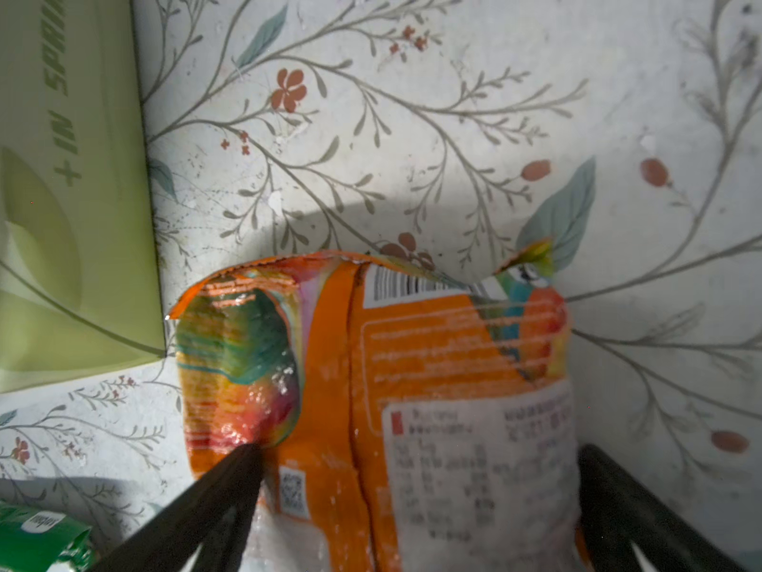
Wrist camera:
Query: Is nudging the green packet at x=39, y=535 to the right in the camera frame the way to close the gap between it and the gripper?
Result: yes
Query: Asked to hand over the right-hand one of the two as seen in the picture, which would you give, the orange snack packet at x=391, y=378 or the green packet at x=39, y=535?
Result: the orange snack packet
